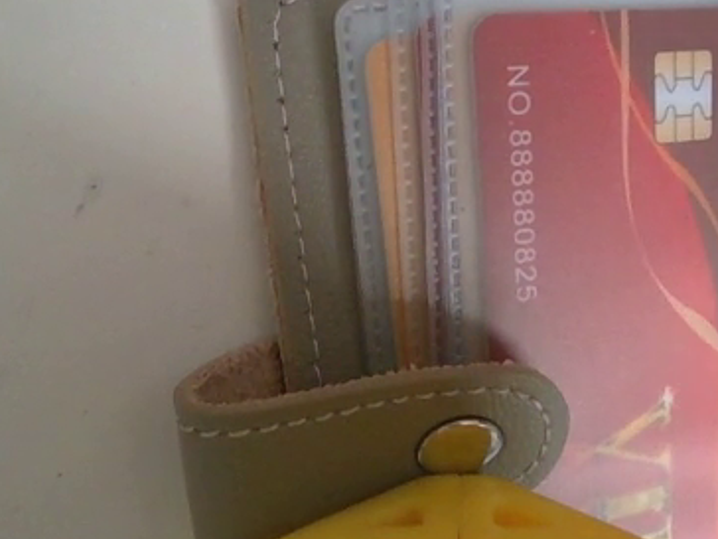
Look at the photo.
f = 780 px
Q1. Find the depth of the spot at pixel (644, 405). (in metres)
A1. approximately 0.093 m

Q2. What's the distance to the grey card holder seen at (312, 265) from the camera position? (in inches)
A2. approximately 3.3 in

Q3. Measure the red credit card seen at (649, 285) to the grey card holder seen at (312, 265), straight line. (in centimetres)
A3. approximately 4.0 cm

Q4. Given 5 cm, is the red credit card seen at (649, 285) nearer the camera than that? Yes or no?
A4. no

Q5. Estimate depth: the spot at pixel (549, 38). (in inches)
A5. approximately 3.2 in

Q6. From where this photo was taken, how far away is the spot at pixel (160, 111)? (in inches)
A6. approximately 3.3 in

